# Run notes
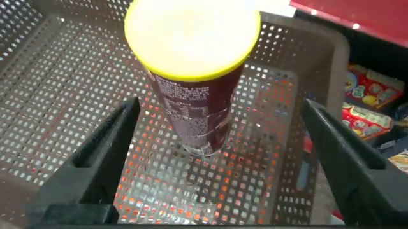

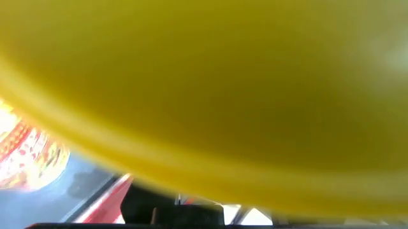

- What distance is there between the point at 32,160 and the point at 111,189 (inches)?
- 2.7 inches
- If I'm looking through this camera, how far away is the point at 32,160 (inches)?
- 6.0 inches
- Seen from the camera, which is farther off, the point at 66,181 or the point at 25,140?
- the point at 66,181
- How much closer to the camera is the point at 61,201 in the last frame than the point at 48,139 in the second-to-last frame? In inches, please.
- 5.5 inches
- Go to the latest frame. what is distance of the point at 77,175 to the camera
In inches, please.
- 7.6 inches
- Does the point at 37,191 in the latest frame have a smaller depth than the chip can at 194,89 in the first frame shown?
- nope
